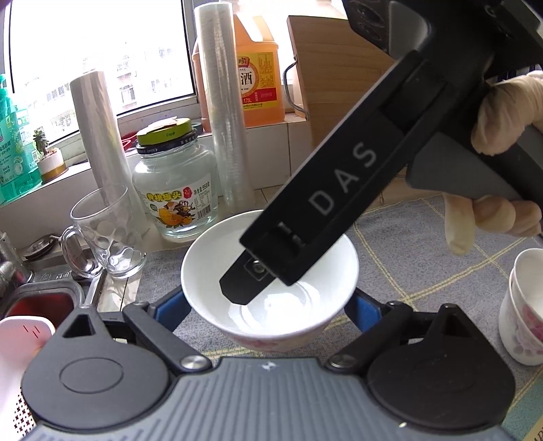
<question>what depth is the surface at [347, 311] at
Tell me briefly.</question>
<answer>It's about 13.2 cm away.</answer>
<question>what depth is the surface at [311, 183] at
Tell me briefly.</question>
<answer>It's about 6.1 cm away.</answer>
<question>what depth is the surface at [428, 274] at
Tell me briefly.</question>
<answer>It's about 22.8 cm away.</answer>
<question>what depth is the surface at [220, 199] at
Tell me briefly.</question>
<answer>It's about 36.9 cm away.</answer>
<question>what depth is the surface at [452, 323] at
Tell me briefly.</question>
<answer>It's about 7.3 cm away.</answer>
